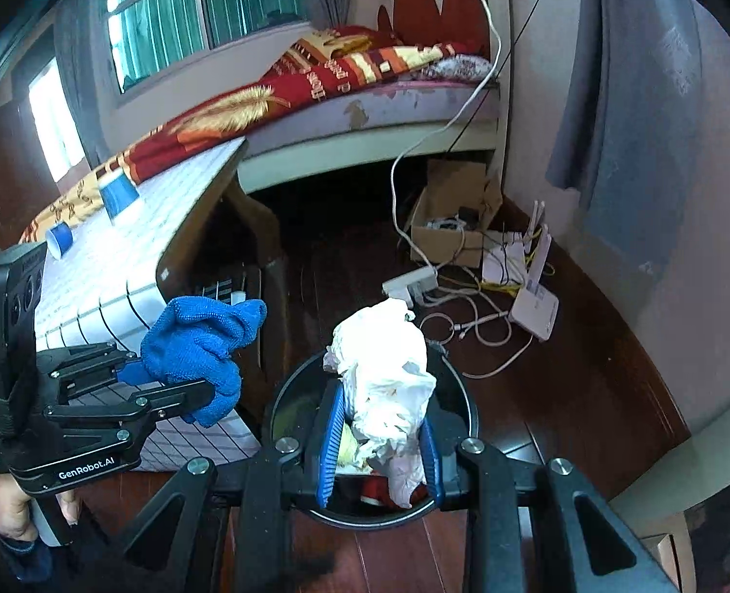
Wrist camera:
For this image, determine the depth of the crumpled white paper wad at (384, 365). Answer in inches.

4.3in

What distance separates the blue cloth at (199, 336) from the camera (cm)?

15.4cm

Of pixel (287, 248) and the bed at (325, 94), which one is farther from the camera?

pixel (287, 248)

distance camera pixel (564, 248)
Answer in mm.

685mm

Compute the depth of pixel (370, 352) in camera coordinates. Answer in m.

0.116m

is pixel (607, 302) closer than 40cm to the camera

no

